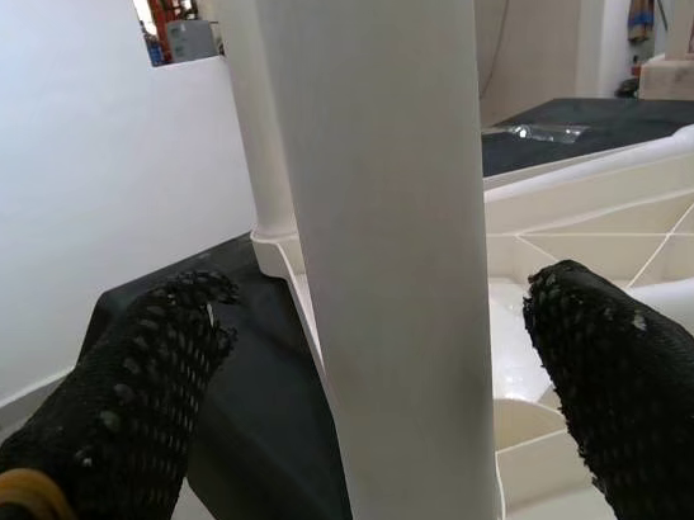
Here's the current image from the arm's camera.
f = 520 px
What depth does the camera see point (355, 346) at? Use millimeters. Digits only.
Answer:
98
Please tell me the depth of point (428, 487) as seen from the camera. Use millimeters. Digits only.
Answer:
106
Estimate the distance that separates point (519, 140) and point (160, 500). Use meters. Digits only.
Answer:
0.74
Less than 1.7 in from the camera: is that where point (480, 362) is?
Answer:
no
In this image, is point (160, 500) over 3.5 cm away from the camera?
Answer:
yes
